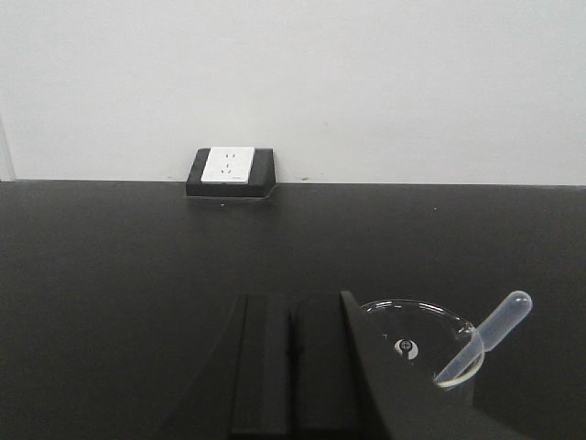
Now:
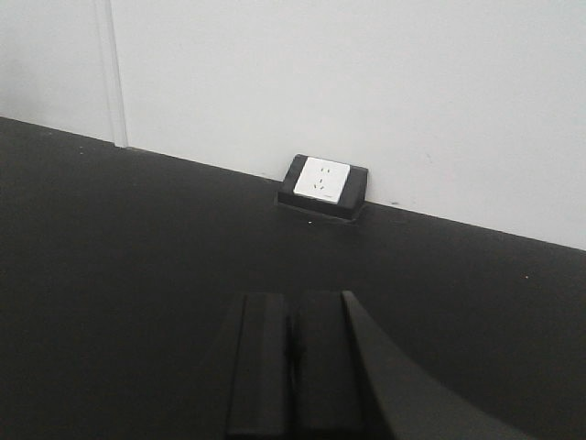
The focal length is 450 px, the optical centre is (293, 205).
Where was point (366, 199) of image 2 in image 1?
[277, 180]
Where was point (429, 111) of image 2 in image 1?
[317, 81]
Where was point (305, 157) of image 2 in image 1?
[208, 149]
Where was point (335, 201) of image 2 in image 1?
[245, 181]
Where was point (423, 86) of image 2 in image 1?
[306, 58]
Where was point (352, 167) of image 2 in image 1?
[257, 149]
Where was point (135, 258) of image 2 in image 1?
[30, 259]
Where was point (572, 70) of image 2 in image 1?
[429, 19]
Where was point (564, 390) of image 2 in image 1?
[483, 275]
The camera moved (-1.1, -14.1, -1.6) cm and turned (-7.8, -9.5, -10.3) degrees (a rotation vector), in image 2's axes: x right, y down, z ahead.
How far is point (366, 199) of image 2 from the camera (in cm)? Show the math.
In image 1: (277, 180)
Lens distortion: small
Without the rotation = (277, 180) rotated by (7.8, 9.5, 10.3) degrees = (363, 122)
Parallax in y = 122 - 199 = -77 px
Pixels from centre = 122 - 205 = -83 px
Depth = (focal length × move down - pixels from centre × move ahead) / parallax = (450 × (-14.1) - (-83) × (-1.6)) / (-77) = (-6345 - 132.8) / (-77) = -6477.8 / (-77) = 84.1 cm
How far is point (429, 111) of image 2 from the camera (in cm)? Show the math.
In image 1: (317, 81)
Lens distortion: small
Without the rotation = (317, 81) rotated by (7.8, 9.5, 10.3) degrees = (426, 22)
Parallax in y = 22 - 111 = -89 px
Pixels from centre = 22 - 205 = -183 px
Depth = (focal length × move down - pixels from centre × move ahead) / parallax = (450 × (-14.1) - (-183) × (-1.6)) / (-89) = (-6345 - 292.8) / (-89) = -6637.8 / (-89) = 74.6 cm
